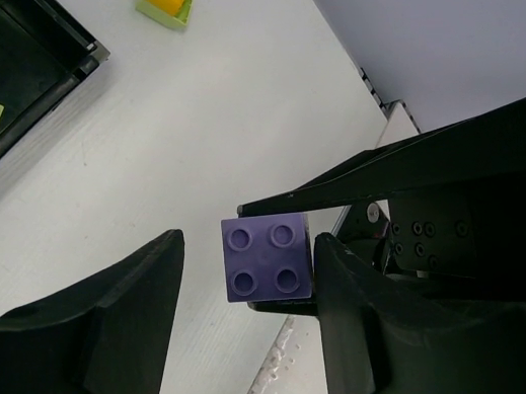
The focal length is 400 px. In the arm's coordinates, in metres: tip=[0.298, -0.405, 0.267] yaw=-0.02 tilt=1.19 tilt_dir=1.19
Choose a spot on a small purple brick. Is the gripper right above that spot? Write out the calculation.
Small purple brick: at (268, 259)
Going straight down, the gripper lands at: (246, 239)
Gap right in the image ~ 0.006 m
Gap up in the image ~ -0.008 m
Image right, in the arm's axes = (cos(yaw), sin(yaw)) = (cos(-0.02), sin(-0.02)) = (1.000, -0.020)
Image up, in the arm's axes = (-sin(yaw), cos(yaw)) = (0.020, 1.000)
Move = gap right * image right + gap up * image up = 0.006 * (1.000, -0.020) + (-0.008) * (0.020, 1.000) = (0.006, -0.008) m
Goal = tip + move = (0.298, -0.405) + (0.006, -0.008) = (0.304, -0.413) m
Distance to move = sqrt(0.006**2 + (-0.008)**2) = 0.010 m
Lined up (within 0.02 m)? 0.010 < 0.02, so yes
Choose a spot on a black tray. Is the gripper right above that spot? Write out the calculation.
Black tray: at (13, 49)
Going straight down, the gripper lands at: (246, 239)
Gap right in the image ~ -0.054 m
Gap up in the image ~ 0.156 m
Image right, in the arm's axes = (cos(yaw), sin(yaw)) = (cos(-0.02), sin(-0.02)) = (1.000, -0.020)
Image up, in the arm's axes = (-sin(yaw), cos(yaw)) = (0.020, 1.000)
Move = gap right * image right + gap up * image up = -0.054 * (1.000, -0.020) + 0.156 * (0.020, 1.000) = (-0.051, 0.157) m
Goal = tip + move = (0.298, -0.405) + (-0.051, 0.157) = (0.247, -0.248) m
Distance to move = sqrt((-0.051)**2 + 0.157**2) = 0.165 m
Lined up (within 0.02 m)? 0.165 >= 0.02, so no
